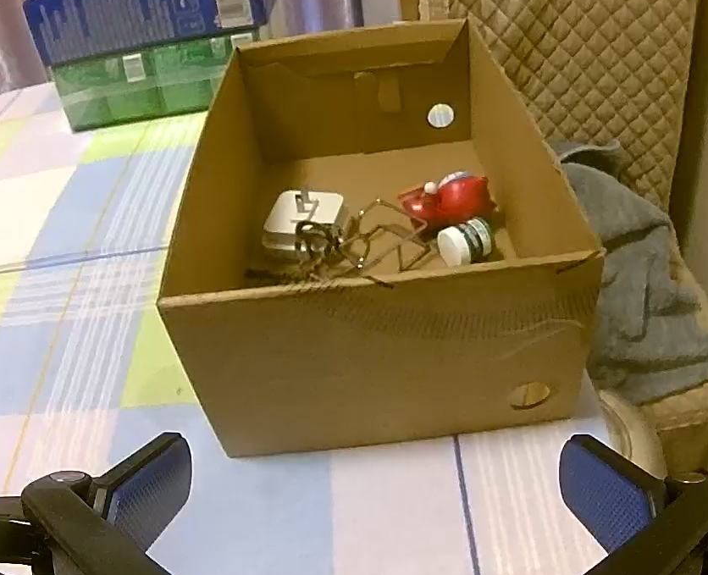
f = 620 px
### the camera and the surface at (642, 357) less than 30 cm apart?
No.

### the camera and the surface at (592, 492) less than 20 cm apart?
Yes.

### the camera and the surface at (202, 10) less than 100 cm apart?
Yes.

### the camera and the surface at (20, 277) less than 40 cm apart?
No.

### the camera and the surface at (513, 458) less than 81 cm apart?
Yes.

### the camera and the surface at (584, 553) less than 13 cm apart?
No.

